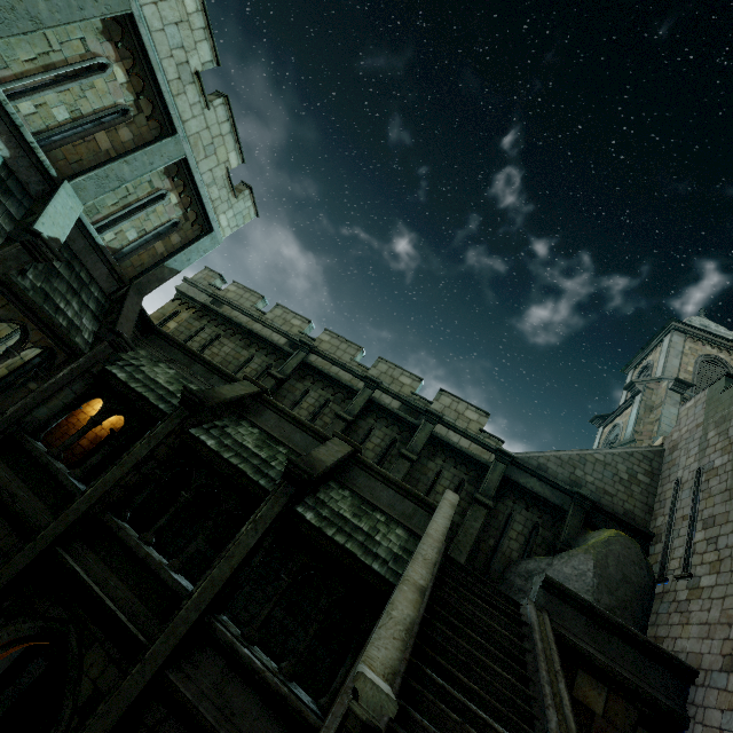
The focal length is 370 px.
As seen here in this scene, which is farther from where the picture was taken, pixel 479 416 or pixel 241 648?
pixel 479 416

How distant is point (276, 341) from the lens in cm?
1672

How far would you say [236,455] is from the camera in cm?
924

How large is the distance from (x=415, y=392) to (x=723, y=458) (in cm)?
964

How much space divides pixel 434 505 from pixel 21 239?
36.3 feet

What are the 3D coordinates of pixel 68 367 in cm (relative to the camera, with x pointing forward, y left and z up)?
(972, 791, -2)

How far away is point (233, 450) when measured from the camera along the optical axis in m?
9.35

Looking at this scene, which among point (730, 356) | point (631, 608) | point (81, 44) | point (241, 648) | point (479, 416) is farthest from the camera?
point (730, 356)

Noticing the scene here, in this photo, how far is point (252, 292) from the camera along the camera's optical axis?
18.6 m

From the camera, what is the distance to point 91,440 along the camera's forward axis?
13781 millimetres

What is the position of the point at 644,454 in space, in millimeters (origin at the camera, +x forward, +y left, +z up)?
(13797, -10455, -3298)

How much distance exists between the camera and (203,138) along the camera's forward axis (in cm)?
1138

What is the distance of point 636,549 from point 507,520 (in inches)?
145

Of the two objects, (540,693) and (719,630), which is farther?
(719,630)

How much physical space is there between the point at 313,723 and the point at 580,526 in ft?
32.5

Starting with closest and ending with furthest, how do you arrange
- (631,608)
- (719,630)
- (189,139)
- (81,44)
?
(719,630) < (81,44) < (631,608) < (189,139)

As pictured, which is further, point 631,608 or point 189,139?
point 189,139

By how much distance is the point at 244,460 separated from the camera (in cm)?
915

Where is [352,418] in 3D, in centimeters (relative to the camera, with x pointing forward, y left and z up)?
(1415, 55, -201)

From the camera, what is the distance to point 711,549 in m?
9.27

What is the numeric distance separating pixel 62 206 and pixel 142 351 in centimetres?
465

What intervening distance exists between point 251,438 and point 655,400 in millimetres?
21855

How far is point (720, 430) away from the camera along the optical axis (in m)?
11.3
